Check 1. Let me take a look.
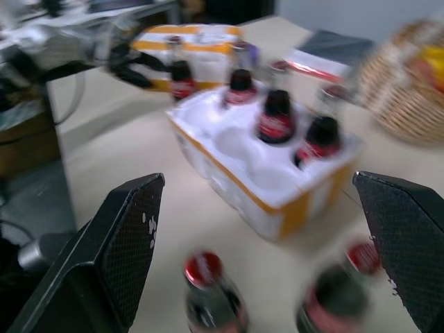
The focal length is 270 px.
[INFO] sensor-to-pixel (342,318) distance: 21.5 cm
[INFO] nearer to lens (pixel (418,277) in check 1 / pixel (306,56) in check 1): pixel (418,277) in check 1
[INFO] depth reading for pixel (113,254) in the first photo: 6.1 cm
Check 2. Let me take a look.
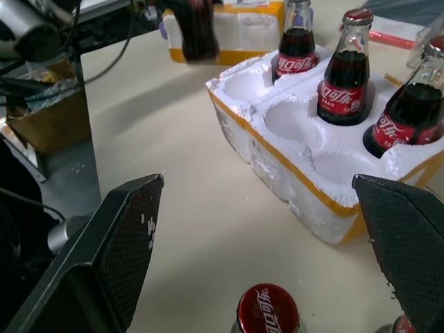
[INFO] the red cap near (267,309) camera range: 13.5 cm
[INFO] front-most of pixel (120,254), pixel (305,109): pixel (120,254)
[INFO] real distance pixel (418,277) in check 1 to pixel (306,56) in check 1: 71.2 cm
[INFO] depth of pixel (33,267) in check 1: 49.1 cm
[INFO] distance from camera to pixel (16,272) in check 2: 35.2 cm
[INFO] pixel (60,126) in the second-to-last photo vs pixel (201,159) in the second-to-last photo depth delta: 19.1 cm
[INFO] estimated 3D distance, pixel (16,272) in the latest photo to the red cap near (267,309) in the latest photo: 36.7 cm
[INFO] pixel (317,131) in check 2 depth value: 30.9 cm
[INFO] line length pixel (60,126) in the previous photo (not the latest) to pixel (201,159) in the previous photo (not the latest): 37.6 cm
